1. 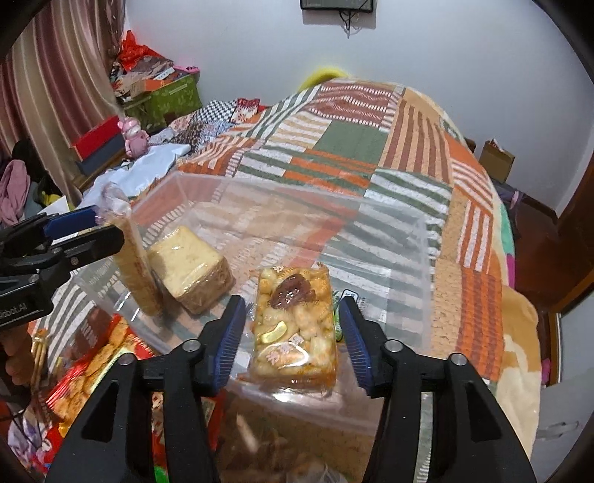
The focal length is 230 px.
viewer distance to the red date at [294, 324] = 4.9in
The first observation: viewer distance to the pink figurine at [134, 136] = 29.9in
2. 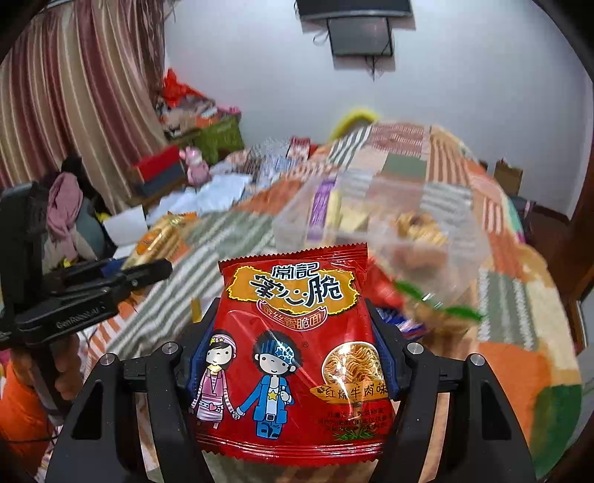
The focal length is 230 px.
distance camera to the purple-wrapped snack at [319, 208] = 11.8in
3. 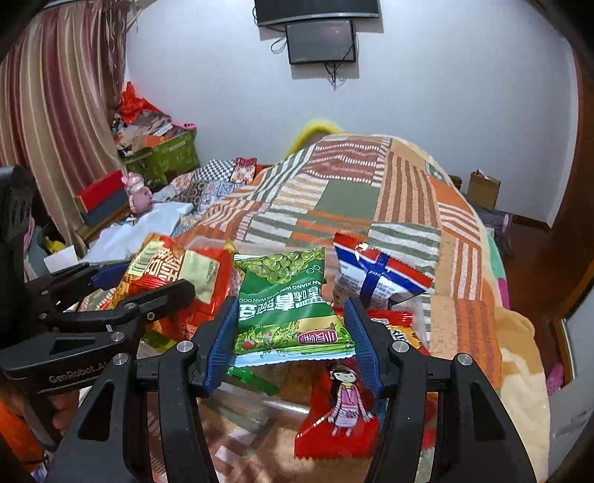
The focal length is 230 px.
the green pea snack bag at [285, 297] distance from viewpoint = 4.5in
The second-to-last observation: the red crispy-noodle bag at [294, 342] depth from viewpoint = 3.4in
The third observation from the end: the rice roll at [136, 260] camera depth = 5.4in
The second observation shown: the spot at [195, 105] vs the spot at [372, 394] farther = the spot at [195, 105]
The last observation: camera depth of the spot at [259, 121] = 55.5in
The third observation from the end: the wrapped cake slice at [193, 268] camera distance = 7.0in
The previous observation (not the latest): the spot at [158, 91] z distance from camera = 57.5in
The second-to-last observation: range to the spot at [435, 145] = 21.0in
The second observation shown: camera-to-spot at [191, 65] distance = 56.5in
